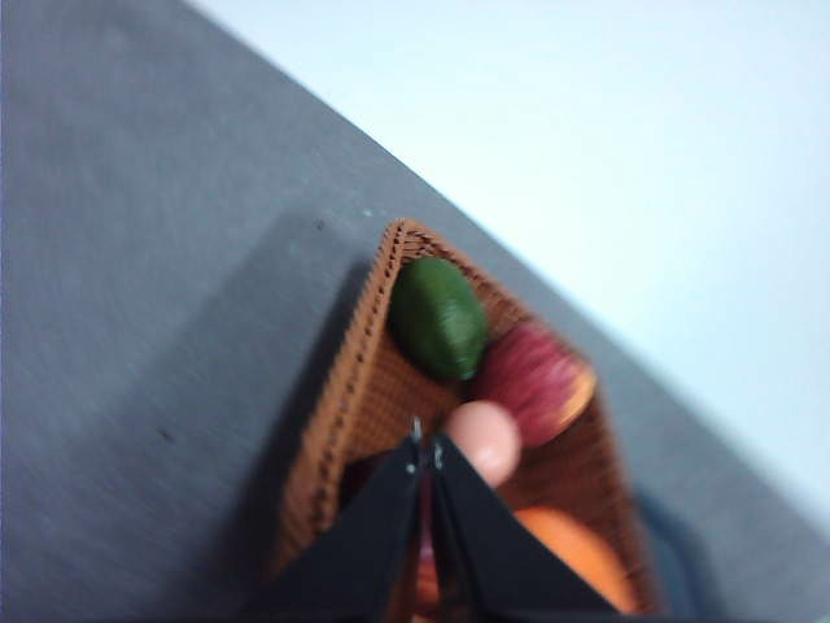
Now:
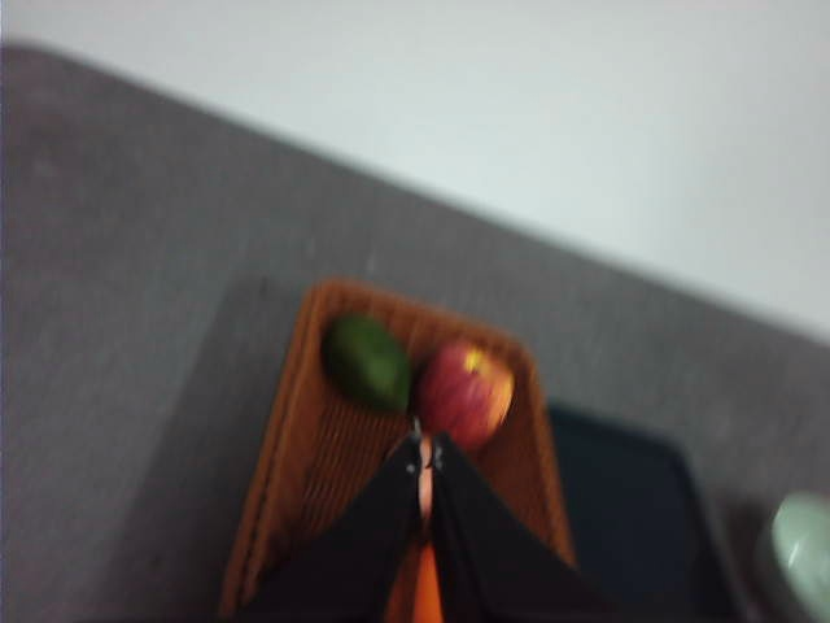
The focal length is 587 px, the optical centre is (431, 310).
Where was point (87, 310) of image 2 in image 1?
[135, 168]
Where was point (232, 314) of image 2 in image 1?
[286, 236]
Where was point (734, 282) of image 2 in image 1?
[740, 397]
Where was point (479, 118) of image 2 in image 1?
[545, 158]
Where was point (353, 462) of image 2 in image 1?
[405, 416]
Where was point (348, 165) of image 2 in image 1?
[401, 169]
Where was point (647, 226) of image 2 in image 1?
[673, 314]
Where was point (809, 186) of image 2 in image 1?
out of view
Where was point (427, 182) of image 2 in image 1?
[473, 210]
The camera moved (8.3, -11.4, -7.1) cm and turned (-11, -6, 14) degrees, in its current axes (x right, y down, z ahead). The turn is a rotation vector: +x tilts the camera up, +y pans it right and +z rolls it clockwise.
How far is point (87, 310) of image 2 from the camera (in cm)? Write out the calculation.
In image 1: (135, 168)
Lens distortion: small
Without the rotation = (135, 168) rotated by (11, 6, -14) degrees = (156, 124)
Disparity in y = 124 − 310 = -186 px
Pixels from centre = 124 − 310 = -186 px
Depth = (focal length × move down − pixels from centre × move ahead) / disparity = (587 × (-11.4) − (-186) × (-7.1)) / (-186) = (-6691.8 − 1320.6) / (-186) = -8012.4 / (-186) = 43.1 cm
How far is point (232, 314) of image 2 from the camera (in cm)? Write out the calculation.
In image 1: (286, 236)
Lens distortion: small
Without the rotation = (286, 236) rotated by (11, 6, -14) degrees = (318, 152)
Disparity in y = 152 − 314 = -162 px
Pixels from centre = 152 − 310 = -158 px
Depth = (focal length × move down − pixels from centre × move ahead) / disparity = (587 × (-11.4) − (-158) × (-7.1)) / (-162) = (-6691.8 − 1121.8) / (-162) = -7813.6 / (-162) = 48.2 cm
